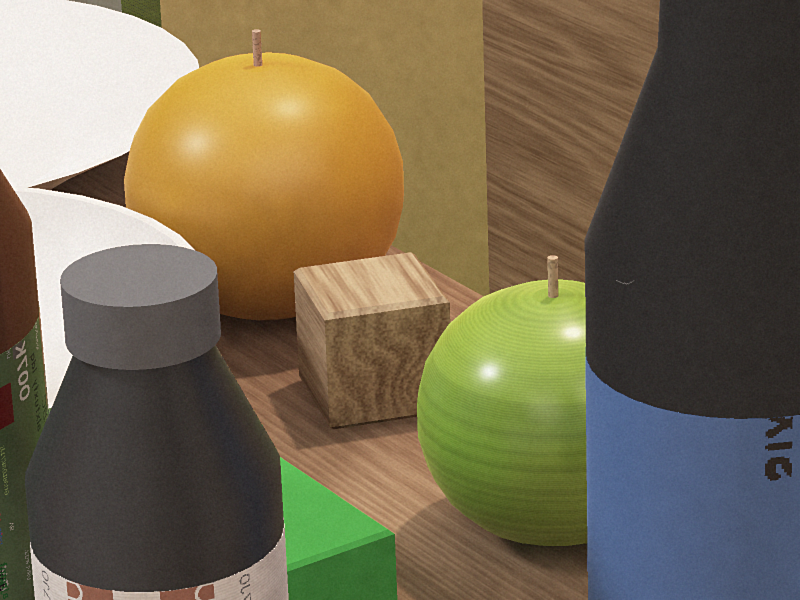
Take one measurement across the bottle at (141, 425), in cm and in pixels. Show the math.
Real size ~ 4.2 cm
Edge pixels: (42, 431), (258, 419)
Size in pixels = sqrt((258 - 42)**2 + (431 - 419)**2) = 216 px
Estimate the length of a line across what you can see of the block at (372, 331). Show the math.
Real size ~ 4.6 cm
Edge pixels: (363, 259), (385, 420)
Size in pixels = sqrt((385 - 363)**2 + (420 - 259)**2) = 162 px
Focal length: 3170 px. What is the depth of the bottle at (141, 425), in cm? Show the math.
Depth = focal length * real size / size in pixels = 3170 * 4.2 / 216 = 61.6 cm
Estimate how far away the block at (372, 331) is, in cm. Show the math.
Depth = focal length * real size / size in pixels = 3170 * 4.6 / 162 = 90.0 cm
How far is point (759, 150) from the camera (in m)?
0.576
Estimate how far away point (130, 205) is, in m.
0.898
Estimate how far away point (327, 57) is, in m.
2.129
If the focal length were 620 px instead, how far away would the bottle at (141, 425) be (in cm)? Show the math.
Depth = focal length * real size / size in pixels = 620 * 4.2 / 216 = 12.1 cm
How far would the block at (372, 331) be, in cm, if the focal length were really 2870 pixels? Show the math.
Depth = focal length * real size / size in pixels = 2870 * 4.6 / 162 = 81.5 cm
